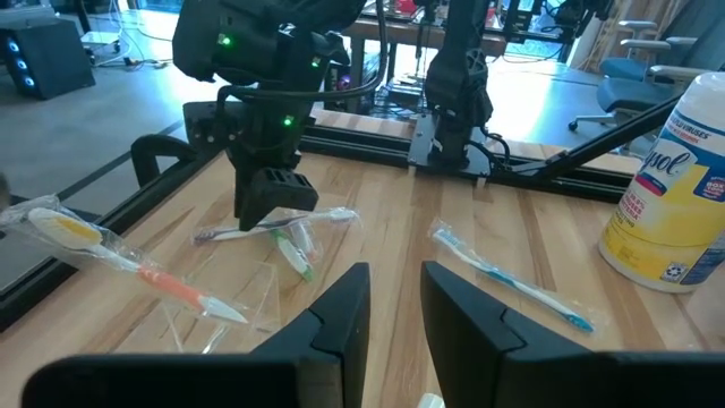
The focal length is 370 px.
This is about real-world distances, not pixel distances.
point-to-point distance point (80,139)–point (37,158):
26.2 cm
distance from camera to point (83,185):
191.4 cm
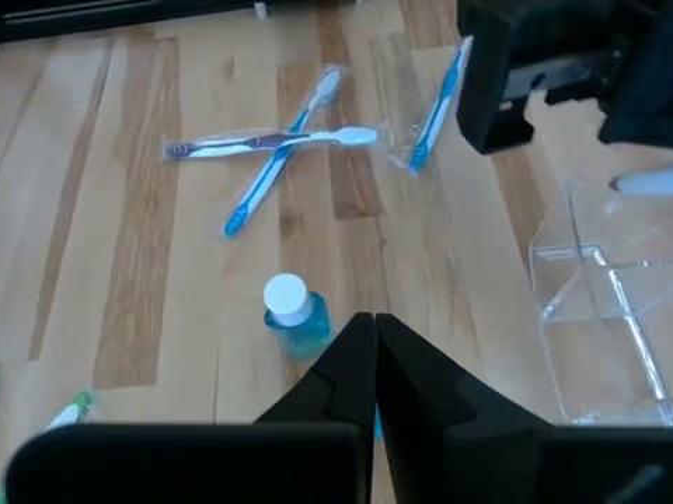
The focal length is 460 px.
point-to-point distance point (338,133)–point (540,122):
17.1 cm
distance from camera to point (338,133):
36.7 cm
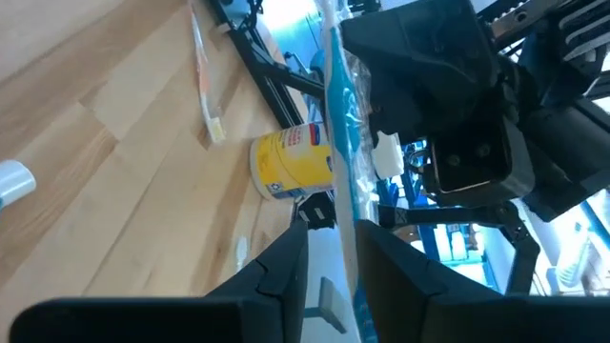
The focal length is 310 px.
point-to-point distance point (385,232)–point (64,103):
25.9 cm
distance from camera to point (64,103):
23.1 cm
